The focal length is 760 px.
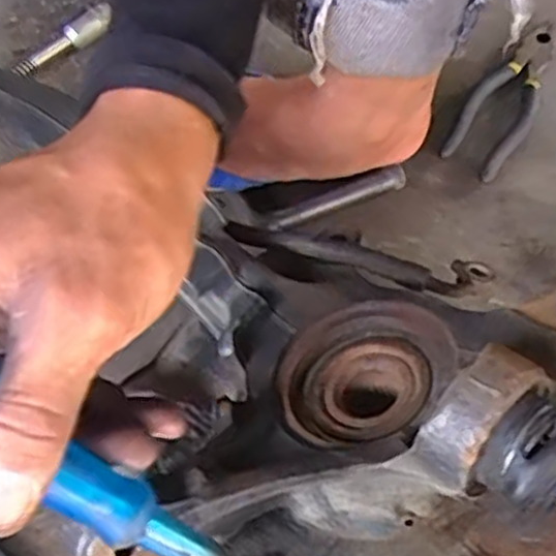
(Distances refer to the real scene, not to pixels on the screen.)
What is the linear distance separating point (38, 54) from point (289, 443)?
16.00 inches

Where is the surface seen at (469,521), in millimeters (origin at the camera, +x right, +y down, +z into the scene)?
(77, 99, 311)

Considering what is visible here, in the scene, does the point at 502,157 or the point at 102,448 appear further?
the point at 502,157

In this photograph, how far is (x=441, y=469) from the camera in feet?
0.922

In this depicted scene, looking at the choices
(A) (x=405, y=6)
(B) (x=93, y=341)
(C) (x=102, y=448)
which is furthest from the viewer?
(A) (x=405, y=6)

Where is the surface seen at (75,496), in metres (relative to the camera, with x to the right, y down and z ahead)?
(-0.061, 0.066, 0.223)

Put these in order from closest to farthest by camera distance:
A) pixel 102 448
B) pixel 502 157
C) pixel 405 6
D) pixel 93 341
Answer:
pixel 93 341 < pixel 102 448 < pixel 405 6 < pixel 502 157

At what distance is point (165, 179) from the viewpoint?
0.719 feet

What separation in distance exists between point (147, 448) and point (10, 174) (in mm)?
95

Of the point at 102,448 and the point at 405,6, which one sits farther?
the point at 405,6

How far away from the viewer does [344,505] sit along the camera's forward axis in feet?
1.116

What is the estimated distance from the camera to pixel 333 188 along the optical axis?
53.0 centimetres

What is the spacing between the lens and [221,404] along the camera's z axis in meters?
0.338

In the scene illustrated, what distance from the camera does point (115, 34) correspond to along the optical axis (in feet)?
0.768

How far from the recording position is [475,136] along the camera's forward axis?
23.94 inches

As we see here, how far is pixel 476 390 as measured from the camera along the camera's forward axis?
27.4 centimetres

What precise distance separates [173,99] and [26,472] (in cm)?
11.8

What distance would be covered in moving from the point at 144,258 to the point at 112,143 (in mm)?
37

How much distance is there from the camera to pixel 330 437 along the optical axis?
0.336 m

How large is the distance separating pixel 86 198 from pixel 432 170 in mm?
418

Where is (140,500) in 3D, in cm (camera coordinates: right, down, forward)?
(-4.3, 6.9, 23.2)

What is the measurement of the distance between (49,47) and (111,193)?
1.427 ft
